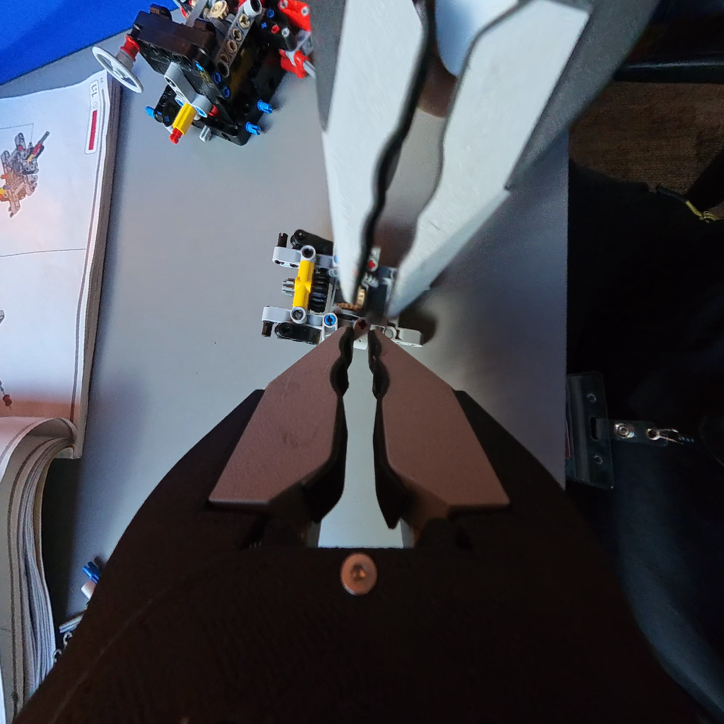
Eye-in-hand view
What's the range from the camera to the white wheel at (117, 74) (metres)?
0.175 metres
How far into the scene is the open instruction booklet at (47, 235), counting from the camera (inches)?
8.4 inches
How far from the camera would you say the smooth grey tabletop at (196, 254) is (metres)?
0.200 metres
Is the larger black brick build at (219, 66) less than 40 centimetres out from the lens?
yes
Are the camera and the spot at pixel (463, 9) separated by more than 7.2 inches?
no
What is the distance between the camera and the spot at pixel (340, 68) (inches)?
3.8 inches
